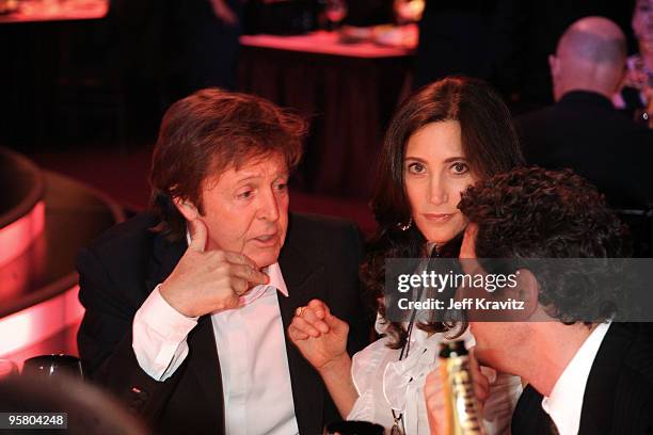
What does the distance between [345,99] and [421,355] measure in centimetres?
452

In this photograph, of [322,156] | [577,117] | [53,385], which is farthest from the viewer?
[322,156]

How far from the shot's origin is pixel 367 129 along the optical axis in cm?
652

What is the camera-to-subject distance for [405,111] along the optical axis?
7.63 feet

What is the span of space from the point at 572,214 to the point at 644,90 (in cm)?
323

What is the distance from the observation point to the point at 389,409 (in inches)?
84.3

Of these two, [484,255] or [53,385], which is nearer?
[53,385]

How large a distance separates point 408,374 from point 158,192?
2.69 feet

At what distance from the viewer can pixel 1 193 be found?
15.3 feet

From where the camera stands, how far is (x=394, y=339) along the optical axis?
7.35 ft

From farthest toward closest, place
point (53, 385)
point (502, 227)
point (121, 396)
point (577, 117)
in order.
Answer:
point (577, 117)
point (121, 396)
point (502, 227)
point (53, 385)

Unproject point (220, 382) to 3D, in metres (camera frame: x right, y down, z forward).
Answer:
(-0.24, 0.38, 2.35)

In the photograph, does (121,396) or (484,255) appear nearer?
(484,255)

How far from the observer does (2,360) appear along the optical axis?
6.39 ft

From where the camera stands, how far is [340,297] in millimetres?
2555

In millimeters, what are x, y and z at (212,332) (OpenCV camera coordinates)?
(-264, 267, 2395)

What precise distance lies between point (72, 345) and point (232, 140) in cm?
161

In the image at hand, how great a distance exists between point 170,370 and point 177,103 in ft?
2.13

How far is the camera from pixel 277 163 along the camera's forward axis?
240cm

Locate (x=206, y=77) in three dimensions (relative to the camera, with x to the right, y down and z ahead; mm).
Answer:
(-811, -948, 6953)

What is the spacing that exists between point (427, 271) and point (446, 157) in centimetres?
25

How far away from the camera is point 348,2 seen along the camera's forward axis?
7336mm

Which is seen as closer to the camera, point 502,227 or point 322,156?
point 502,227
